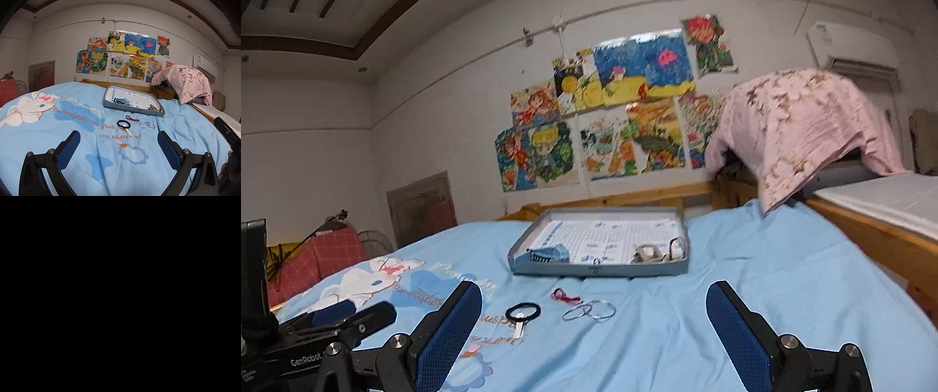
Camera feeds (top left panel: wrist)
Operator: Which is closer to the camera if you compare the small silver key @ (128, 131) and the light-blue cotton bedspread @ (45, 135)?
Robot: The light-blue cotton bedspread is the nearer one.
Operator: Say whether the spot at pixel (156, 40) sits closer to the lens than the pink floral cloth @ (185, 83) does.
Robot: No
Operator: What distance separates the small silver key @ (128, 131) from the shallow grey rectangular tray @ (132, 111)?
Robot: They're about 6.7 inches apart.
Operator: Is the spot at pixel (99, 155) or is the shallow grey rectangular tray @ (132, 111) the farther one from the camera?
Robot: I think the shallow grey rectangular tray @ (132, 111).
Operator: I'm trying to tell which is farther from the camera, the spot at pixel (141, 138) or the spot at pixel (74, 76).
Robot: That would be the spot at pixel (74, 76).
